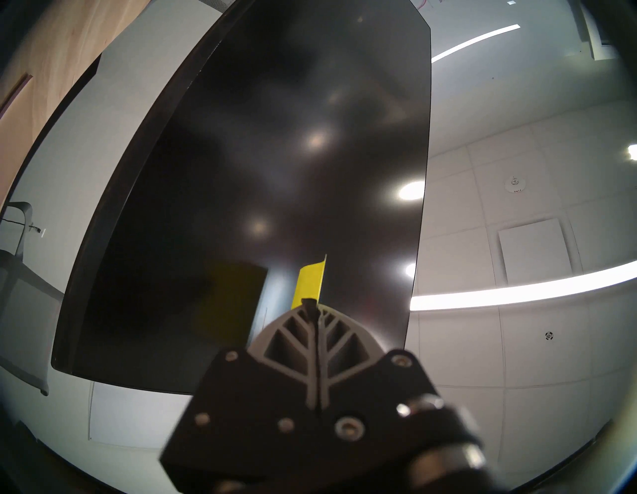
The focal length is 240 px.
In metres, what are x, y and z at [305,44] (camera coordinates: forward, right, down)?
(0.238, -0.009, -0.212)

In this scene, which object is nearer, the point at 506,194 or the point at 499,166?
the point at 506,194

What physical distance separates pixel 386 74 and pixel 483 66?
1.951 meters

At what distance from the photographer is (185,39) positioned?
1665 millimetres

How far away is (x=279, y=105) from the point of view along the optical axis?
0.212m

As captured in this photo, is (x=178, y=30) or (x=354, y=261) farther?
(x=178, y=30)

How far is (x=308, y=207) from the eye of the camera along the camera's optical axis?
0.227 metres

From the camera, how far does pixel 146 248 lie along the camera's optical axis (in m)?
0.140

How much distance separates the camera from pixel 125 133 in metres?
1.945

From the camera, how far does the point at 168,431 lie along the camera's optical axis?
5.699 feet

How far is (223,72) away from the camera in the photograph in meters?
0.178

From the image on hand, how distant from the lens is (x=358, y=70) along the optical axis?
296mm

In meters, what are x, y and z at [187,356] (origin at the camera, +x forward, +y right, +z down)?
(0.151, -0.085, 0.077)

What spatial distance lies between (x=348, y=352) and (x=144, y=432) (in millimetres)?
2575

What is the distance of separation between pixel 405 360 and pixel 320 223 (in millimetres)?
180

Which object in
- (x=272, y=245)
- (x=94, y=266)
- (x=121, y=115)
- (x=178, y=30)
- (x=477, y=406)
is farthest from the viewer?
(x=121, y=115)

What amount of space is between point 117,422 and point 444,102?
3718 millimetres

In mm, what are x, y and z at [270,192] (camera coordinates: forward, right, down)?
(201, -37, -41)

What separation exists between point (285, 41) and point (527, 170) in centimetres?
237.4

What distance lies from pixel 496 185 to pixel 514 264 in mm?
724

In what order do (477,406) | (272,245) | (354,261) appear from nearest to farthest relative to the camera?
(272,245), (354,261), (477,406)

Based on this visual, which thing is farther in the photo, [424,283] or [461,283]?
[424,283]

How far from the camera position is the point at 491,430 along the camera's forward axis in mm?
1233
